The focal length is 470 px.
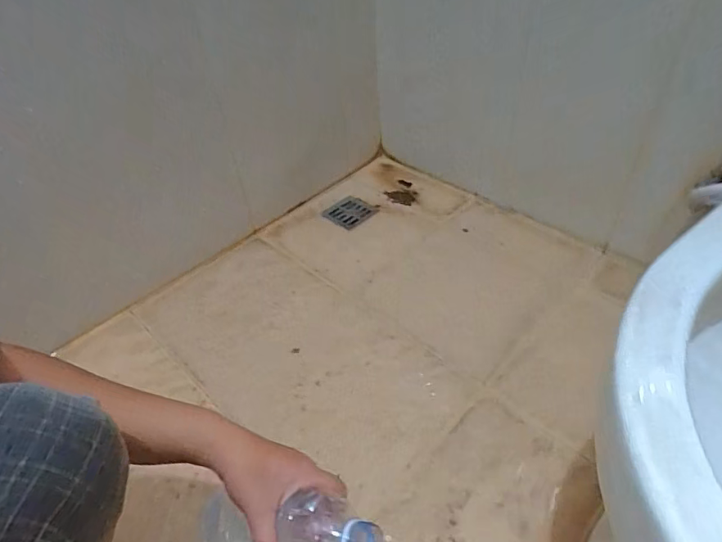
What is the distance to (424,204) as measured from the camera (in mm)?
1093

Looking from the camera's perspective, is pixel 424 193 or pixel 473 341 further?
pixel 424 193

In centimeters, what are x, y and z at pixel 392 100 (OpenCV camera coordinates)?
(7.8, -42.0, 115.4)

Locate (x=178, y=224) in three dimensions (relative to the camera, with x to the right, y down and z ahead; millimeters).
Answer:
(-431, -109, 1110)

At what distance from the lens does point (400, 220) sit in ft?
3.428

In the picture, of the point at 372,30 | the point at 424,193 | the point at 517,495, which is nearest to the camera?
the point at 517,495

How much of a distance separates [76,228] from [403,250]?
0.729m

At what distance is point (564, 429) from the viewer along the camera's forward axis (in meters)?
0.660

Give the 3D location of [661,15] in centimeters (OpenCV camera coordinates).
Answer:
(47.7, -40.7, 74.6)

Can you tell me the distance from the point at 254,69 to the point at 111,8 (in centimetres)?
41.6

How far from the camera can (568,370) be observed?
0.730 metres

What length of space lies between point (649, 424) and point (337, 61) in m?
0.988

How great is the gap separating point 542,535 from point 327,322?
0.455 metres

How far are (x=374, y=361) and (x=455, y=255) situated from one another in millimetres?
311

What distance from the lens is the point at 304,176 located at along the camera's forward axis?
4.983 feet

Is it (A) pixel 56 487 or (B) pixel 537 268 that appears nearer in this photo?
(A) pixel 56 487

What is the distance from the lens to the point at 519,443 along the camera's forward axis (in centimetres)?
65.7

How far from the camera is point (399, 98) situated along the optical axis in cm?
113.0

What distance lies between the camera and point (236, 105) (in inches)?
53.28

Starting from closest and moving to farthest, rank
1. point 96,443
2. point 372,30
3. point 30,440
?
1. point 30,440
2. point 96,443
3. point 372,30

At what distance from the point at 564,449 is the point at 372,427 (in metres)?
0.265

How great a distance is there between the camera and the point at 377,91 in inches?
44.03

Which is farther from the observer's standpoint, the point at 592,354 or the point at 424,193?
the point at 424,193
